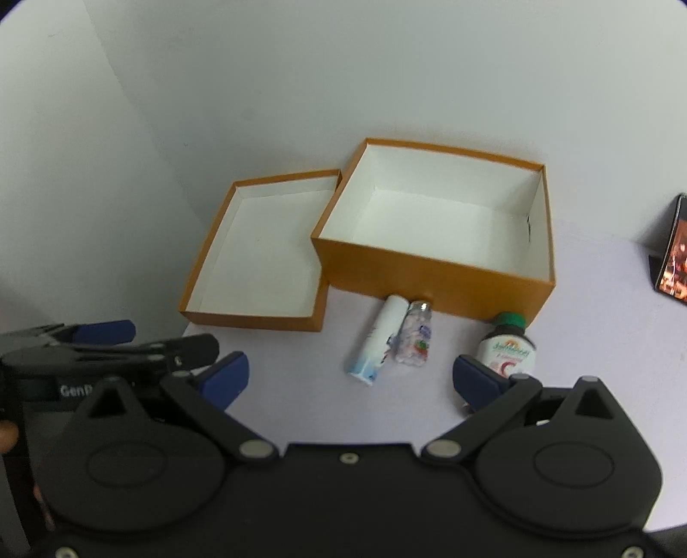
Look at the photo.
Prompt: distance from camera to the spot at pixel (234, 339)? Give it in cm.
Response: roughly 50.4 cm

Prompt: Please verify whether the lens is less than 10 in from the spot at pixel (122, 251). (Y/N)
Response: N

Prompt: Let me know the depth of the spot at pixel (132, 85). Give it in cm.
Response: roughly 48.2 cm

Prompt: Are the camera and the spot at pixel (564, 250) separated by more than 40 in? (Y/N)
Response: N

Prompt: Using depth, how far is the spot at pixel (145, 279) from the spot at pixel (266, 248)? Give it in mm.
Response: roughly 518 mm

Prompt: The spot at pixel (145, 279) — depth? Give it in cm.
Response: roughly 81.0 cm

